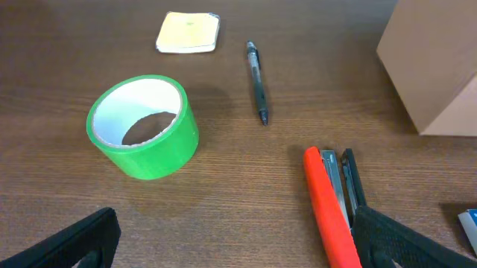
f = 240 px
(1) I'd like to know the width of the green tape roll @ x=147, y=95.
Solution: 0.078 metres
(2) Depth-wise, which is further back, the dark pen @ x=252, y=52 or the box @ x=428, y=43?
Solution: the dark pen
